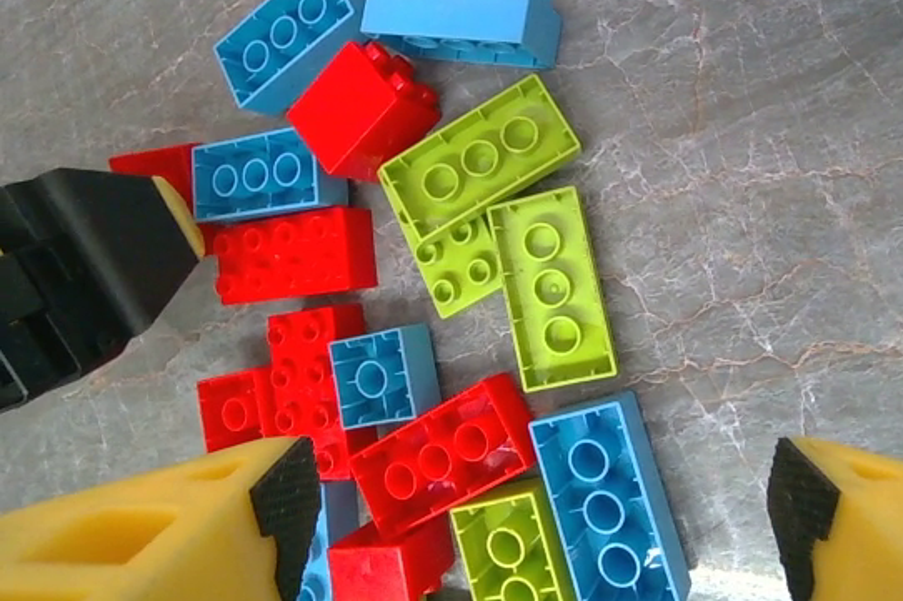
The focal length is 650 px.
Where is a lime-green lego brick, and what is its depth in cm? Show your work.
Position in the image: (557, 312)
Edges: (533, 197), (571, 383)
Span in pixels = √((571 - 533)² + (383 - 197)²) = 190 px
Physical span ≈ 6.4 cm
Depth = focal length × physical span / span in pixels = 650 × 6.4 / 190 = 21.9 cm
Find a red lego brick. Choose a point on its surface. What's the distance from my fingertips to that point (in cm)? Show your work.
Where the fingertips would meet: at (542, 467), depth ≈ 9.3 cm
Red lego brick: at (364, 110), depth ≈ 22.8 cm
Forward = object depth - fingertip depth = 22.8 - 9.3 = 13.5 cm
Right of the fingertips ≈ -6.2 cm
Down from the fingertips ≈ -7.4 cm
Distance = √(forward² + right² + down²) = √(13.5² + (-6.2)² + (-7.4)²) = 16.6 cm
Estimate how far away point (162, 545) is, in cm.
6.2
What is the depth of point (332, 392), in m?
0.242
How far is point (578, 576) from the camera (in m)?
0.200
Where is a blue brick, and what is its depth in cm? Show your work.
Position in the image: (593, 448)
Edges: (559, 529), (665, 498)
Span in pixels = √((665 - 559)² + (529 - 498)²) = 110 px
Physical span ≈ 3.4 cm
Depth = focal length × physical span / span in pixels = 650 × 3.4 / 110 = 20.1 cm
